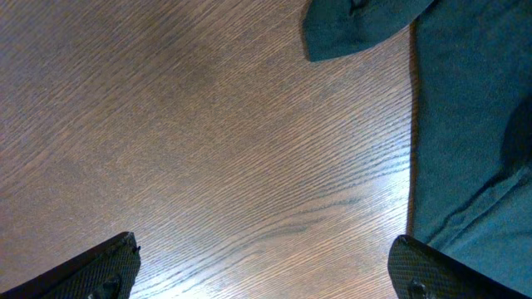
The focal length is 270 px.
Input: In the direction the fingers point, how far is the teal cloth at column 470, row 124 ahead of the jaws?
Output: 0.115 m
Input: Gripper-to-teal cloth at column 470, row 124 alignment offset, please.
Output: Right by 0.151 m, then up by 0.006 m
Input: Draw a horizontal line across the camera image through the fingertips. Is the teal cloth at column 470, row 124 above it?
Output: Yes
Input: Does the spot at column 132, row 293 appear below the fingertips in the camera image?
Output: Yes
